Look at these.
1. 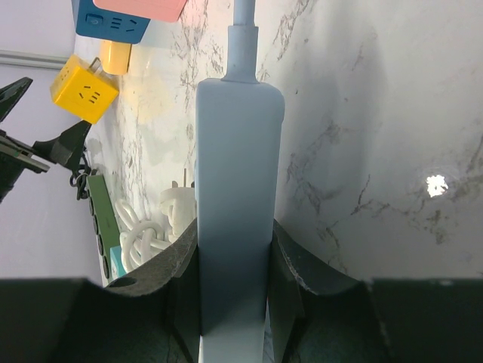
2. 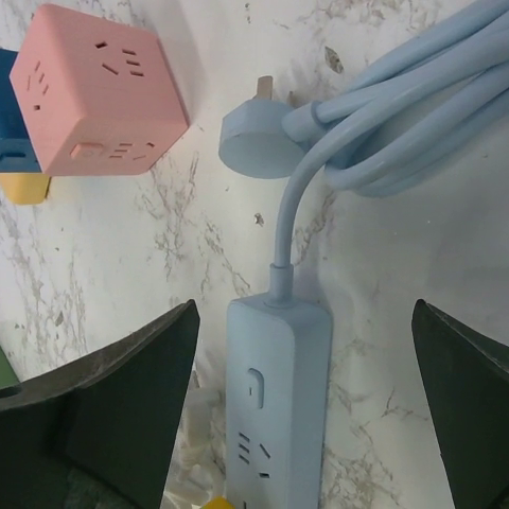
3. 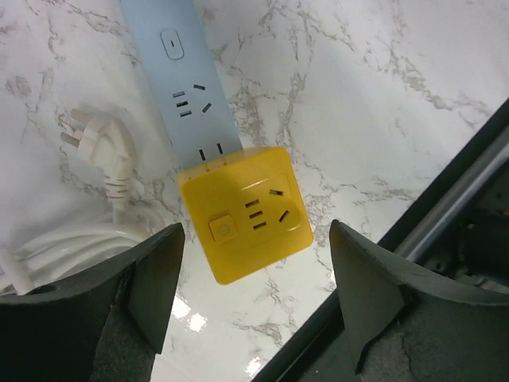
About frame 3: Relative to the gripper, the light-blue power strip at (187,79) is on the left.
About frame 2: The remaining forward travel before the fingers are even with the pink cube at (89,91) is 99 mm.
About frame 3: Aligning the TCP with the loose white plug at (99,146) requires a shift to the left.
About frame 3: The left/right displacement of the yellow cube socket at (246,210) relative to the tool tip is 5 mm to the left.
